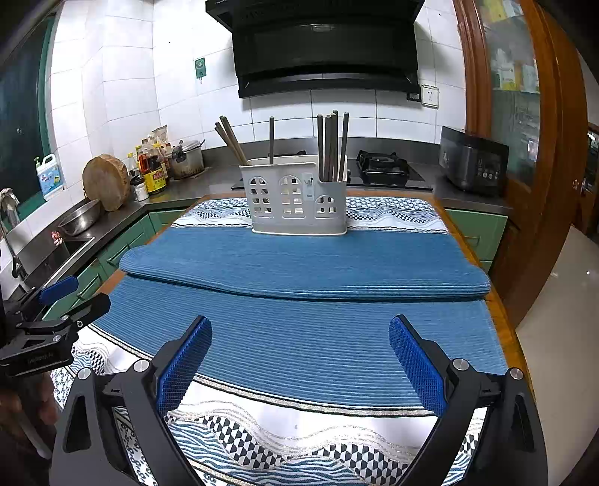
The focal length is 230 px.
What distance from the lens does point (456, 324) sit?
0.242m

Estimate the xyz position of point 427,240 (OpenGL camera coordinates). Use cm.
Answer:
(24.8, 2.7, -39.4)

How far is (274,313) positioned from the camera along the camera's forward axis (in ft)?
0.987

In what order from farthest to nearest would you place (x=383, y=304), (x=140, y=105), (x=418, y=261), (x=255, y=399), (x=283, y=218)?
(x=140, y=105) > (x=283, y=218) > (x=418, y=261) > (x=383, y=304) > (x=255, y=399)

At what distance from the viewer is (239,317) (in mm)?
299

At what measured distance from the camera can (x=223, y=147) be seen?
46.37 inches

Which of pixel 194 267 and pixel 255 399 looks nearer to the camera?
pixel 255 399

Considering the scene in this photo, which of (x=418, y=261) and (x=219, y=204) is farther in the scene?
(x=219, y=204)

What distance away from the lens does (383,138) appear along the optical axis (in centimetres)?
101.0

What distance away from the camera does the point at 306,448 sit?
155mm

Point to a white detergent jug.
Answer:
(49, 179)

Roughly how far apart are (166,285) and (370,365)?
0.354 metres

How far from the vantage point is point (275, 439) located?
16.4 centimetres

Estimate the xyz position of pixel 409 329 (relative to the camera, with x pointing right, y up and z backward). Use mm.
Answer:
(48, -33, -88)

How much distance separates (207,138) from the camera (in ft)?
3.854

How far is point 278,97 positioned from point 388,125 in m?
0.587

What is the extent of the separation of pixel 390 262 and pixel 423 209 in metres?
0.244

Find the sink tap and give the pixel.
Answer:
(8,209)

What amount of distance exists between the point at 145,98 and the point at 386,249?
1544mm
